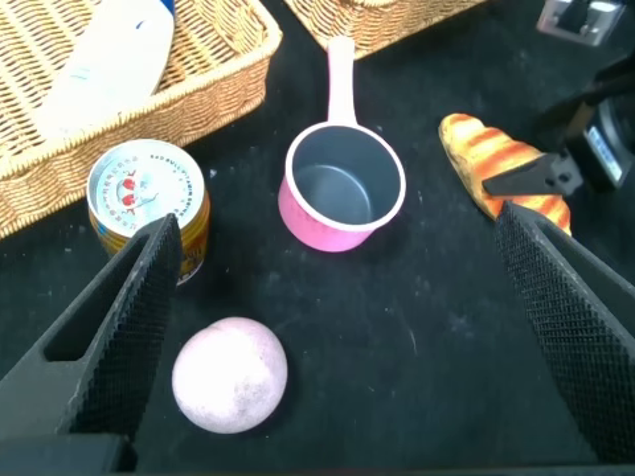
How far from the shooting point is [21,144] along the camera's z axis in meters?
0.294

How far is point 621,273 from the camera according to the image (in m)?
0.408

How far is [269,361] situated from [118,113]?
17.7 centimetres

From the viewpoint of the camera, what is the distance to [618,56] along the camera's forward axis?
53.1cm

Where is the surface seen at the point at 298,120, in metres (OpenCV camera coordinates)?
(-0.017, -0.103, 0.375)

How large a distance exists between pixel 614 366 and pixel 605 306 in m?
0.013

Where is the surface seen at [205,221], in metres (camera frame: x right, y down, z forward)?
(-0.065, -0.010, 0.245)

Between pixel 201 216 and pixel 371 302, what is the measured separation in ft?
0.503

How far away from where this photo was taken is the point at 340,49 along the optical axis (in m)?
0.330

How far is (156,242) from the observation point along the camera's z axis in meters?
0.104

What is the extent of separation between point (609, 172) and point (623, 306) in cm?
25.3

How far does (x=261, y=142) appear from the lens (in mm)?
357

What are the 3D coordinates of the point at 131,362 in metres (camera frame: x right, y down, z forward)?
(-0.038, 0.026, 0.087)

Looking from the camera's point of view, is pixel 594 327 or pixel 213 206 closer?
pixel 594 327

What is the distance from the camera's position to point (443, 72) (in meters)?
0.444

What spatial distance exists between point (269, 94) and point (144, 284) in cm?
31.4

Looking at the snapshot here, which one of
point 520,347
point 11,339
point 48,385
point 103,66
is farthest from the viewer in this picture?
point 520,347

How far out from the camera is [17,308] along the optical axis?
264 mm

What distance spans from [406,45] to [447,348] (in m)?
0.306

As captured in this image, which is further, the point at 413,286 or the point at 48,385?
the point at 413,286

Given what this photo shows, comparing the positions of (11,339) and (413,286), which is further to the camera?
(413,286)

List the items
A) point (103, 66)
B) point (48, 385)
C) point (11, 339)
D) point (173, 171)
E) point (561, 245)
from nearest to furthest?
point (48, 385) < point (561, 245) < point (173, 171) < point (11, 339) < point (103, 66)

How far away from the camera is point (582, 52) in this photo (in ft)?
1.699
